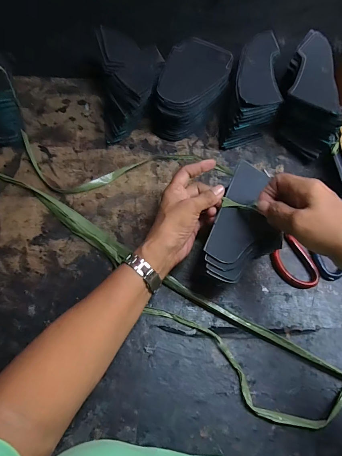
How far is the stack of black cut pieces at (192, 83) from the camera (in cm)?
51.0
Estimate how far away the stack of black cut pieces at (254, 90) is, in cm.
51.2
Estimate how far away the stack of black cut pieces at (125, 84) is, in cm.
50.8
